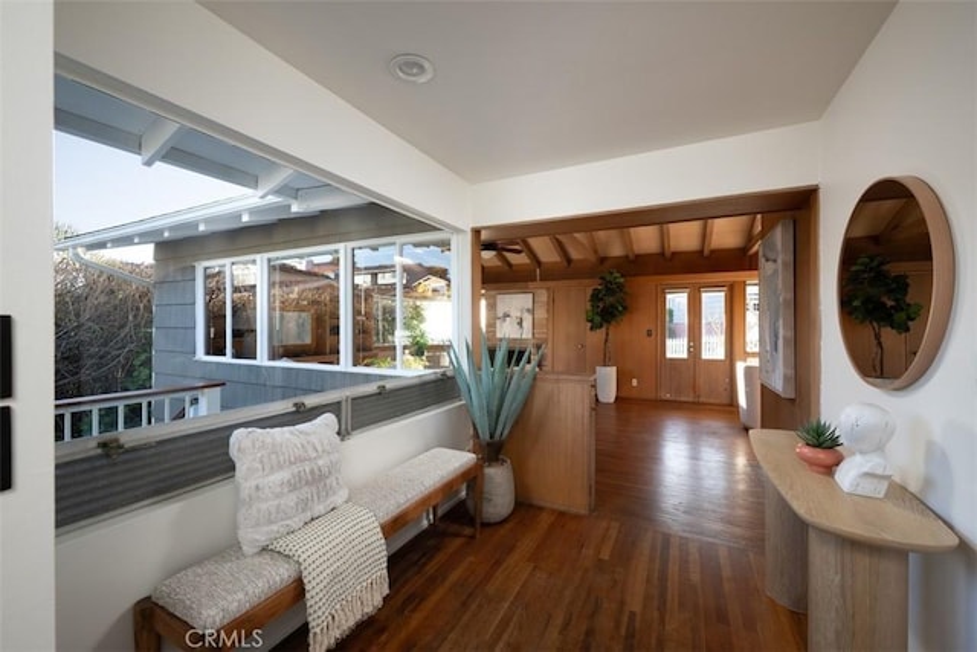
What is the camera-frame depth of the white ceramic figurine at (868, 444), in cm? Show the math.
Edge pixels: (868, 403), (862, 496)
Physical size parallel to the image plane ~ 32.1 cm
Size in pixels = sqrt((868 - 862)**2 + (496 - 403)**2) = 93 px
Focal length ~ 380 px
Distance from the camera = focal length * physical size / size in pixels = 380 * 32.1 / 93 = 131.2 cm
